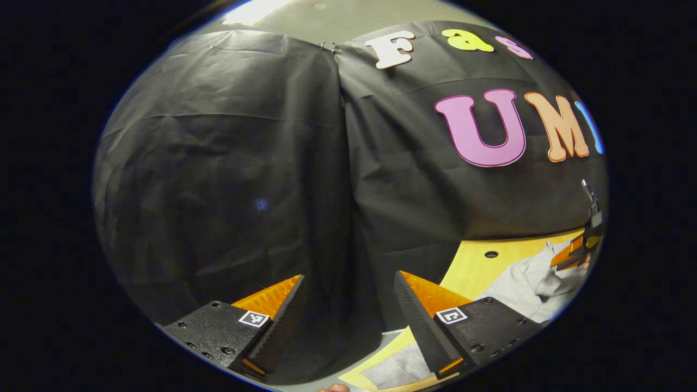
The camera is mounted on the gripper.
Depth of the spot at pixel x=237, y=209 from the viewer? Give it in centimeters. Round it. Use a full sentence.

The range from the camera to the spot at pixel x=237, y=209 is 32 centimeters.

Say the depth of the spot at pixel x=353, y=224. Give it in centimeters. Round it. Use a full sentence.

From the lens, the spot at pixel x=353, y=224 is about 69 centimeters away.

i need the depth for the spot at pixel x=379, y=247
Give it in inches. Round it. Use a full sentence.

The spot at pixel x=379, y=247 has a depth from the camera of 28 inches.

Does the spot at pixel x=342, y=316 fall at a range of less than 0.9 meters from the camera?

yep

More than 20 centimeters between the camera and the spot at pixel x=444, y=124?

yep

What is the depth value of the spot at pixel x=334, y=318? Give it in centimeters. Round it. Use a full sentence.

From the viewpoint of this photo, the spot at pixel x=334, y=318 is 46 centimeters away.

